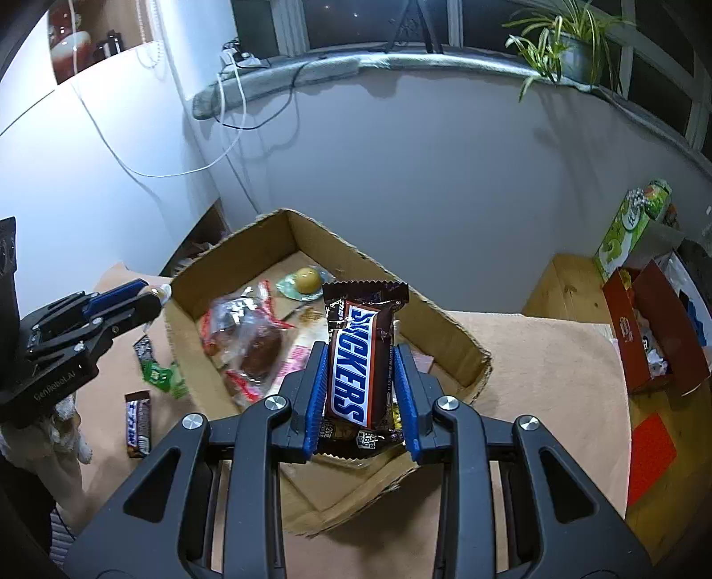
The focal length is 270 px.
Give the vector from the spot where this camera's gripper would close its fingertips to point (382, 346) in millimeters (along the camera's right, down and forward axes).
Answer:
(10, -8, -13)

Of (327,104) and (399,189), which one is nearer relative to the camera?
(327,104)

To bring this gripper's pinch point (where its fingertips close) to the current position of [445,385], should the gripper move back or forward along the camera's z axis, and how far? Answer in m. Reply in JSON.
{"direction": "forward", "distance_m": 0.075}

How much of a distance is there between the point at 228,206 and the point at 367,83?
1.768 feet

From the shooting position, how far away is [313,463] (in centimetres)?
17.3

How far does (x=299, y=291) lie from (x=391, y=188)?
0.41 meters

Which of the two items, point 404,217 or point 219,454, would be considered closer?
point 219,454

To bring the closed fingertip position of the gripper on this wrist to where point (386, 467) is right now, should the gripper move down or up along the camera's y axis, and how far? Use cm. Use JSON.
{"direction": "down", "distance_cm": 9.6}

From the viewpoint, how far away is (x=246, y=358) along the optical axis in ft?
0.67

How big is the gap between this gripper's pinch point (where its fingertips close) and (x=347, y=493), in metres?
0.12

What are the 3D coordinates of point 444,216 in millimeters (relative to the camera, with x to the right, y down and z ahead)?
(206, -154, 617)

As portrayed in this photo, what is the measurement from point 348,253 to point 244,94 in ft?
1.64

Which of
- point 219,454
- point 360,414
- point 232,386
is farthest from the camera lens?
point 232,386

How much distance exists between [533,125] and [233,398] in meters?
0.64

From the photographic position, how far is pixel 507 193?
52.6 cm

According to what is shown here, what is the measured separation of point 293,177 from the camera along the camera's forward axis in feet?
2.06

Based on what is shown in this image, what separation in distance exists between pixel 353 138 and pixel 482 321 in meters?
0.46

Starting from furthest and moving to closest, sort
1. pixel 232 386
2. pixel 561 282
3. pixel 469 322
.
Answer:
pixel 561 282, pixel 469 322, pixel 232 386

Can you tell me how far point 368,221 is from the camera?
26.74 inches

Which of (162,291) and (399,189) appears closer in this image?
(162,291)

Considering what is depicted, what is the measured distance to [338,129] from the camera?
1.678ft

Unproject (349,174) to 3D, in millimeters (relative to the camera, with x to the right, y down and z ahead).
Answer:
(-20, -241, 590)

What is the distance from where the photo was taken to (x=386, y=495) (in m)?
0.16

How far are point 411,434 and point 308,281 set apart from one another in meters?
0.21

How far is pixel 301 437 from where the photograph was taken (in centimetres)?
7.0

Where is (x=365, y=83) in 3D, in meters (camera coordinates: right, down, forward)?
(0.015, -0.375, 0.422)
